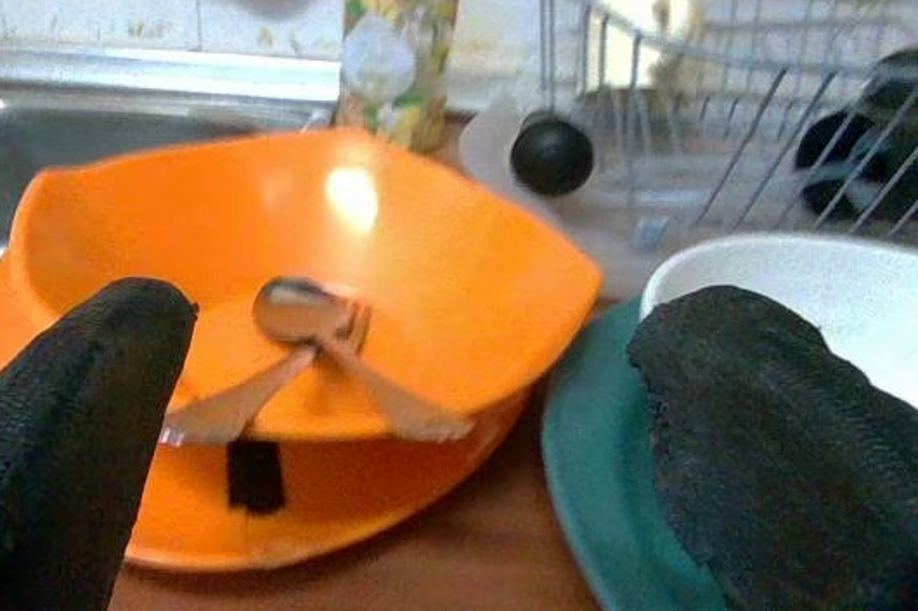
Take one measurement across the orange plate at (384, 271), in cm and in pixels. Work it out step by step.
Physical span ≈ 18.9 cm
Edge pixels: (9, 263), (597, 277)
Span in the image = √((597 - 9)² + (277 - 263)²) = 588 px
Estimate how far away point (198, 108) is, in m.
0.566
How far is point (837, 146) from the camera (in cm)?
37.2
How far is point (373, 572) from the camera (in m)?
0.199
